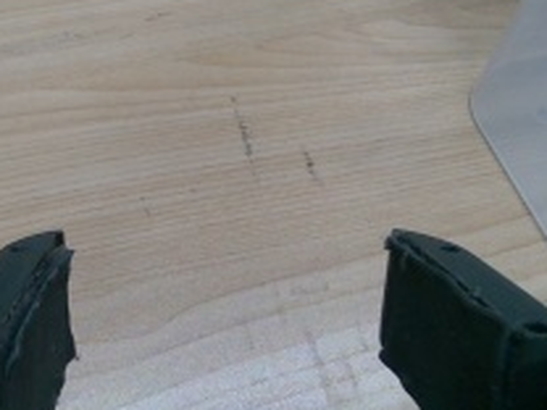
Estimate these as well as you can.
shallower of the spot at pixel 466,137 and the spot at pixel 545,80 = The spot at pixel 545,80
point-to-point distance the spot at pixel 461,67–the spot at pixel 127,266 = 16 cm
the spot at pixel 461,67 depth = 26 cm
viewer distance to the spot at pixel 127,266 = 19 cm
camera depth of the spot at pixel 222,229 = 20 cm
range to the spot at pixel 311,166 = 22 cm
